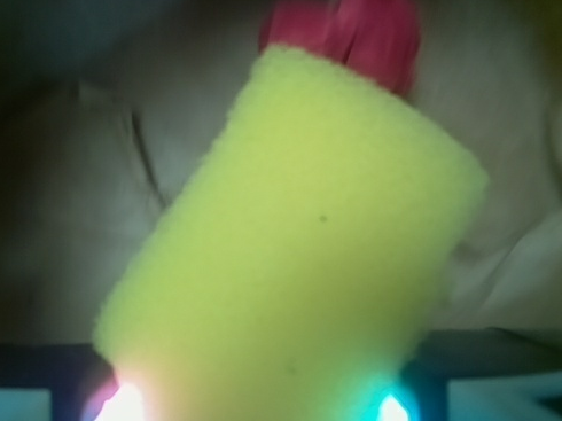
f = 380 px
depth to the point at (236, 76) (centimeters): 15
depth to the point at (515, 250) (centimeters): 16
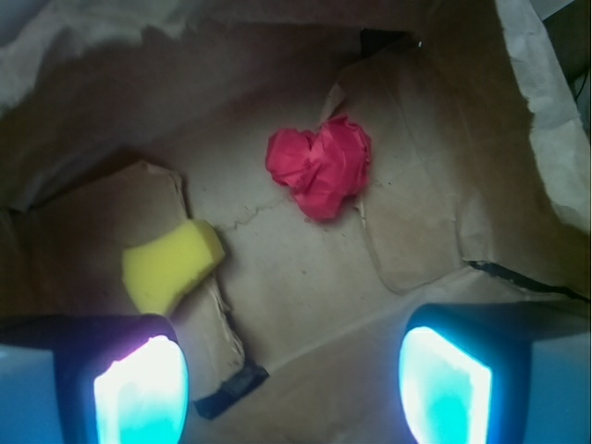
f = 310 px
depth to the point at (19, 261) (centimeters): 15
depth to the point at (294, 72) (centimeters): 19
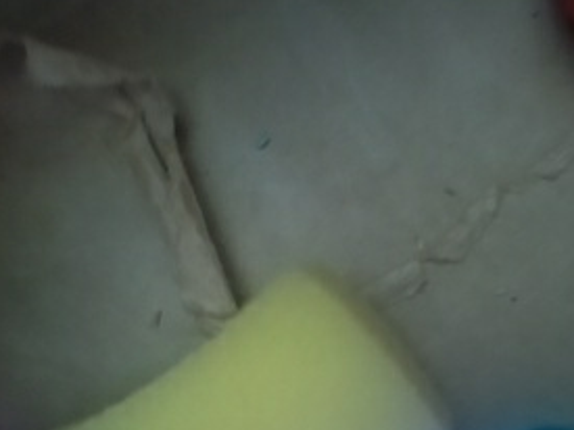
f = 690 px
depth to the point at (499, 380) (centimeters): 9
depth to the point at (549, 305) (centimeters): 9
